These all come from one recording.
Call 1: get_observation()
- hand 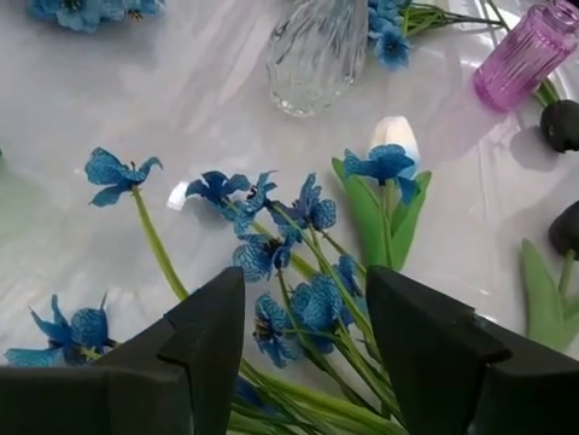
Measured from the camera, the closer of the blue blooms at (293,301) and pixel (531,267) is the blue blooms at (293,301).
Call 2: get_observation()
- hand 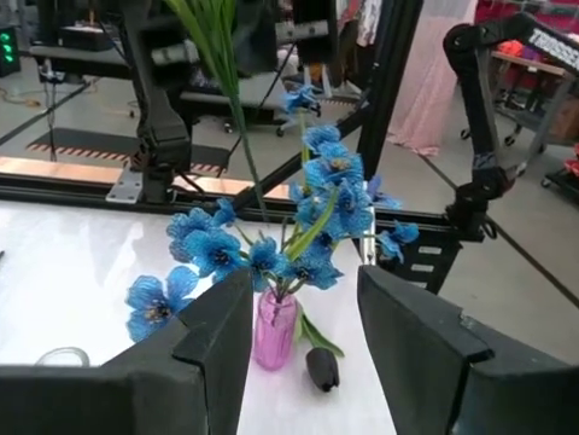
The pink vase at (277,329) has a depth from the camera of 41.6 centimetres.
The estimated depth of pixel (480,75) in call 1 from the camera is 37.3 centimetres.
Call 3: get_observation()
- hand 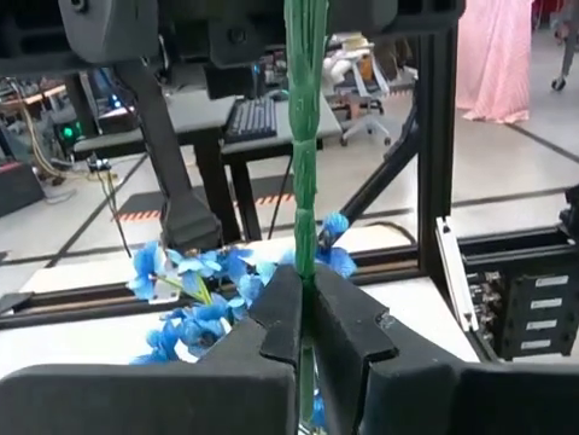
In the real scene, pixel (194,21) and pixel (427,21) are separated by 8.9 centimetres, point to point.
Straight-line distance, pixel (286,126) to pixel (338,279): 116.1 centimetres.
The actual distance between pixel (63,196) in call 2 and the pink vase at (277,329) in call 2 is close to 48.2 centimetres.
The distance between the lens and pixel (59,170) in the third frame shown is 441.2 centimetres.
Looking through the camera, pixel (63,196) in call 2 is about 66.3 centimetres away.
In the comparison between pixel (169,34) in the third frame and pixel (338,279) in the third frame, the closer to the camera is pixel (338,279) in the third frame.
